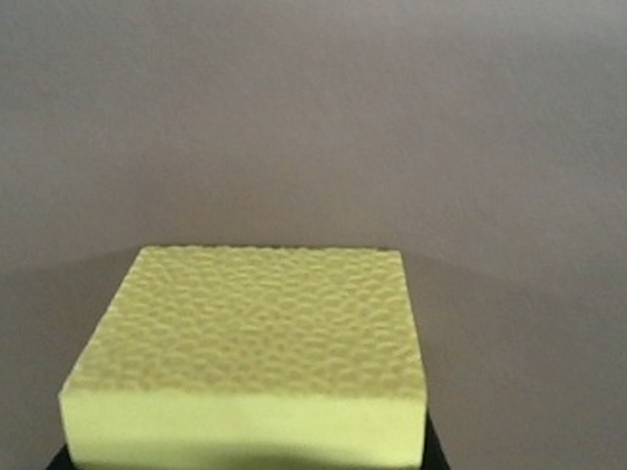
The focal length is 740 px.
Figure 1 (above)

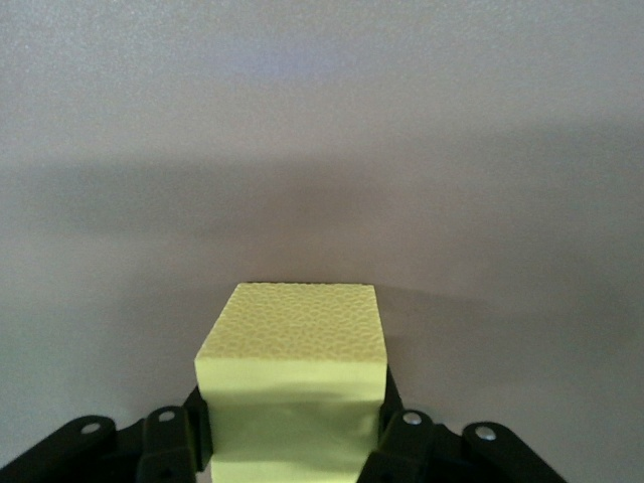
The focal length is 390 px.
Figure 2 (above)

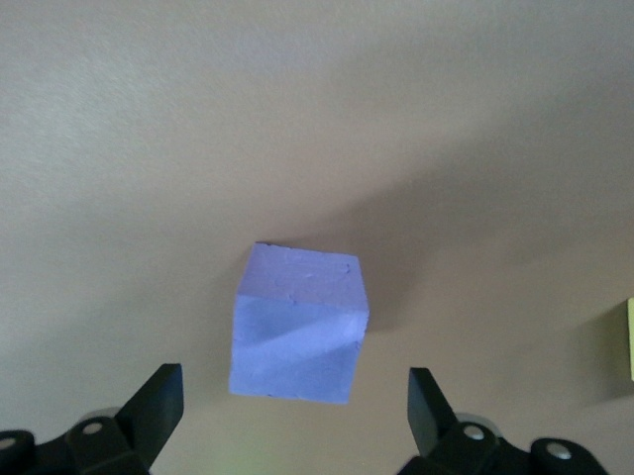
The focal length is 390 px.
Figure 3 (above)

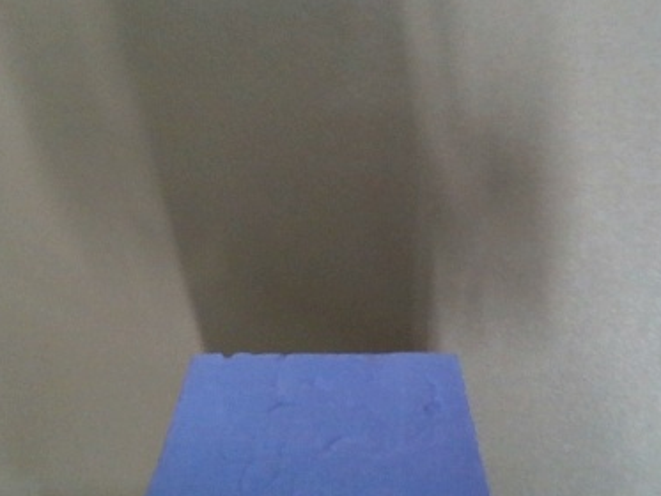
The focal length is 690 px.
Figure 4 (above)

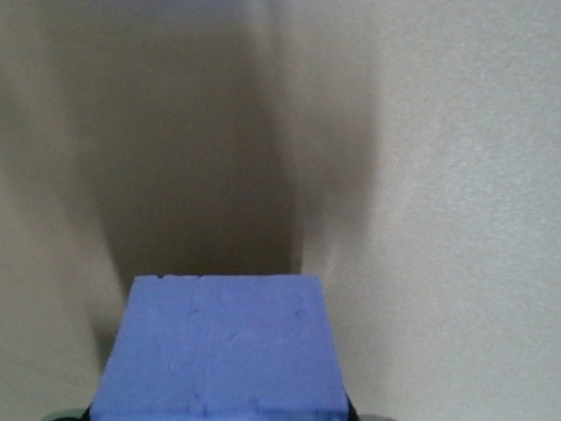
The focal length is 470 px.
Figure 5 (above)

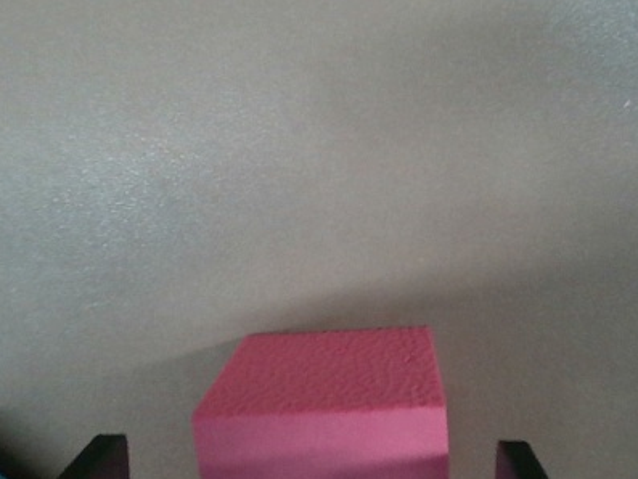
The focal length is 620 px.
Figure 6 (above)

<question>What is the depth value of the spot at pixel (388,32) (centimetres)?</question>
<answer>18.2 centimeters</answer>
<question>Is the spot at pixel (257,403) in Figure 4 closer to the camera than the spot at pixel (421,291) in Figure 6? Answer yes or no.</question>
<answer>yes</answer>
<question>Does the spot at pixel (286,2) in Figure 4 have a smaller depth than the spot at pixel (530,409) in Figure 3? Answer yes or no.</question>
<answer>yes</answer>
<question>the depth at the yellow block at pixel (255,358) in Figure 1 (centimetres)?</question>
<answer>13.0 centimeters</answer>
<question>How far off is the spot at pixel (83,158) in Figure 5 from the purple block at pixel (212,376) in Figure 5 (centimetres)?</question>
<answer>10.1 centimeters</answer>
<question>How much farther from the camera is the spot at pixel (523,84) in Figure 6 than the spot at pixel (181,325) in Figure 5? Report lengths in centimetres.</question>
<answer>5.0 centimeters</answer>
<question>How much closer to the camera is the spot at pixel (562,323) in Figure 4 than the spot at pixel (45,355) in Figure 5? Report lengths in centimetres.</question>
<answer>4.4 centimeters</answer>
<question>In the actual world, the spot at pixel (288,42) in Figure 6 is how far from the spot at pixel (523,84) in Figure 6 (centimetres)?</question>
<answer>7.1 centimeters</answer>
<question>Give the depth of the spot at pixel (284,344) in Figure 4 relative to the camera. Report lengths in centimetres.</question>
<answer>20.2 centimeters</answer>
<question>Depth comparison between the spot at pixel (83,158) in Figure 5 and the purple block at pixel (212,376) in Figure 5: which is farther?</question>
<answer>the spot at pixel (83,158) in Figure 5</answer>
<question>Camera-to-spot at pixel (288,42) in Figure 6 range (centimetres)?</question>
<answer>18.6 centimeters</answer>
